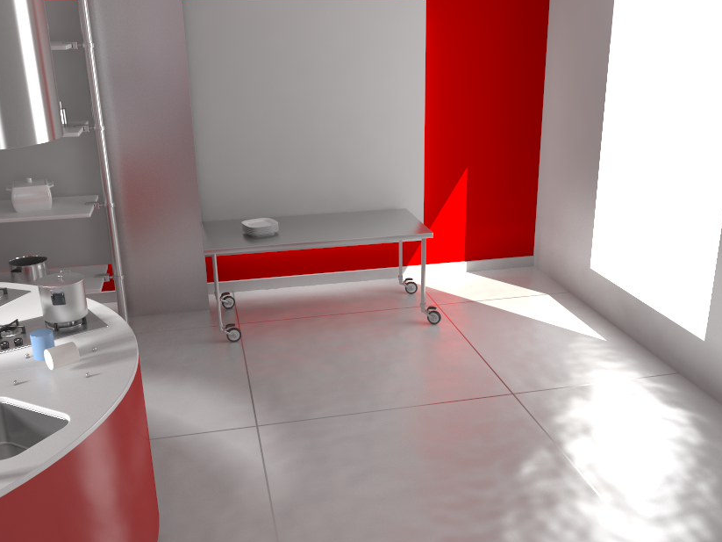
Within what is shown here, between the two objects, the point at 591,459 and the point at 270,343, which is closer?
the point at 591,459

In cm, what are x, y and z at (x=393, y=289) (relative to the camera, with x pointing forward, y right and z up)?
(629, 26, -15)

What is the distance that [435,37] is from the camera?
237 inches

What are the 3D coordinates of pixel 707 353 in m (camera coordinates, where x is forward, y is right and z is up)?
(4.47, 2.03, -0.48)

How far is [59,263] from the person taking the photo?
5653 mm

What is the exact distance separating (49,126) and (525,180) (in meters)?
4.28

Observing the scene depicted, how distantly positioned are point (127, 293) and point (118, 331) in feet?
8.39

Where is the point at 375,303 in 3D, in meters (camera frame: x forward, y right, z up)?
(5.99, 0.12, -0.25)

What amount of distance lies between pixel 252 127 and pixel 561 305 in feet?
8.71

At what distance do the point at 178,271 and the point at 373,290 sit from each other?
1532 millimetres

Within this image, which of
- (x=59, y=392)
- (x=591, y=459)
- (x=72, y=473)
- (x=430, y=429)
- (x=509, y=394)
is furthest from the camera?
(x=509, y=394)

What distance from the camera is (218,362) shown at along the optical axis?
16.5ft

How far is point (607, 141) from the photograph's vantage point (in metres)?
5.50

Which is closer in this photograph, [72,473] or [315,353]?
[72,473]

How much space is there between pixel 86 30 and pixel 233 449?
276 centimetres

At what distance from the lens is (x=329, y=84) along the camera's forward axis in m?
5.66

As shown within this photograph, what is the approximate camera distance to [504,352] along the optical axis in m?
5.10

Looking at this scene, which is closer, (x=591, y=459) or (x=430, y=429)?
(x=591, y=459)

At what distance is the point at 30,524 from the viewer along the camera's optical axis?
91.4 inches

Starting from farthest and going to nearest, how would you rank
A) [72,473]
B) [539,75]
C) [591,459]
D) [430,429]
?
[539,75] → [430,429] → [591,459] → [72,473]

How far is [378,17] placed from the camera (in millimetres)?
5586

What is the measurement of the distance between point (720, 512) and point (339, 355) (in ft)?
8.18

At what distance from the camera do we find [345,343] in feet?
17.4
